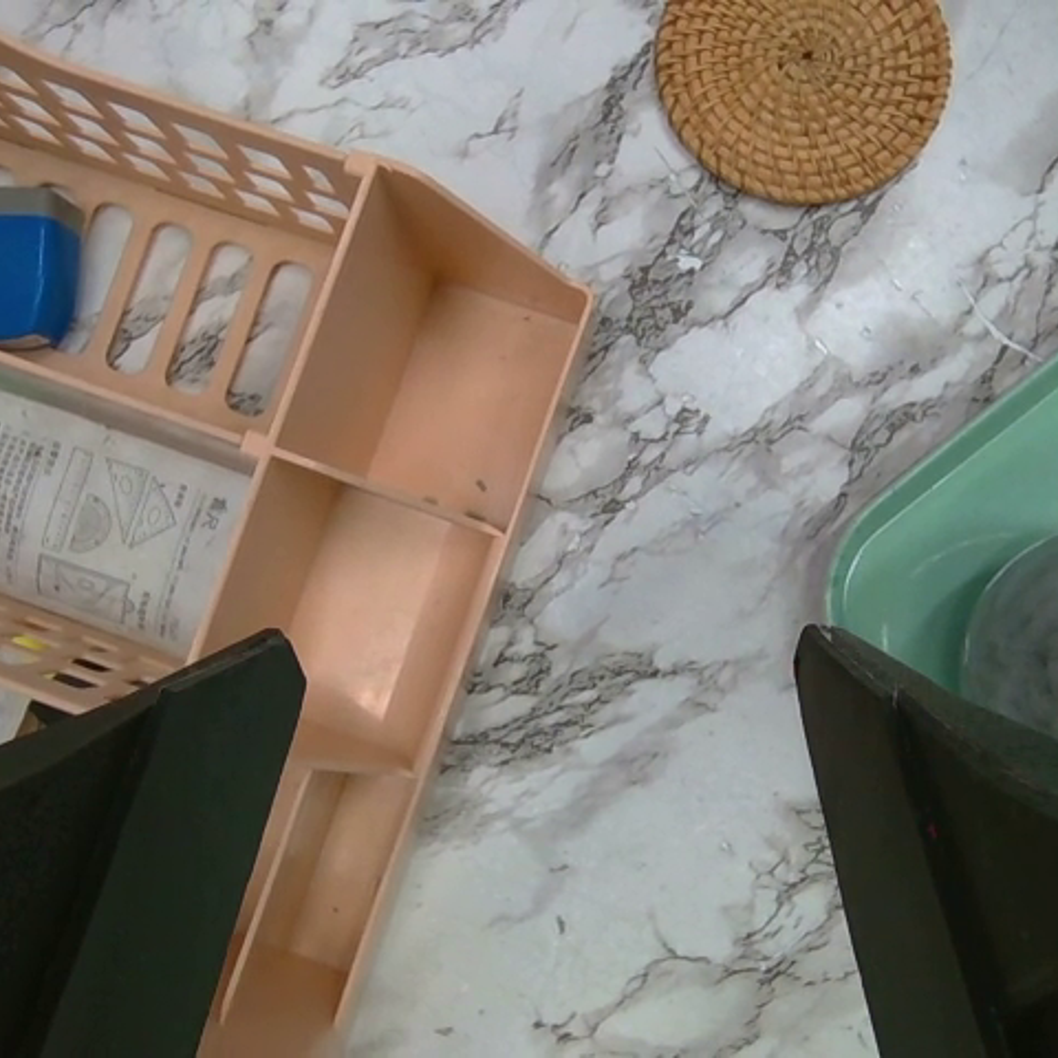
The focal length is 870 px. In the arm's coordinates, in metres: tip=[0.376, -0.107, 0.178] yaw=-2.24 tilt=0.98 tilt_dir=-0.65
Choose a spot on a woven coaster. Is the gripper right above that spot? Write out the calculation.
Woven coaster: pixel (807, 100)
Going straight down, the gripper lands at: (578, 639)
Gap right in the image ≈ 0.086 m
Gap up in the image ≈ 0.194 m
Image right, in the arm's axes = (cos(yaw), sin(yaw)) = (cos(-2.24), sin(-2.24)) = (-0.620, -0.784)
Image up, in the arm's axes = (-sin(yaw), cos(yaw)) = (0.784, -0.620)
Move = gap right · image right + gap up · image up = 0.086 · (-0.620, -0.784) + 0.194 · (0.784, -0.620) = (0.099, -0.188) m
Target = tip + move = (0.376, -0.107) + (0.099, -0.188) = (0.475, -0.295) m
Length of the move = √(0.099² + (-0.188)²) = 0.212 m
Lined up (within 0.02 m)? 0.212 ≥ 0.02, so no
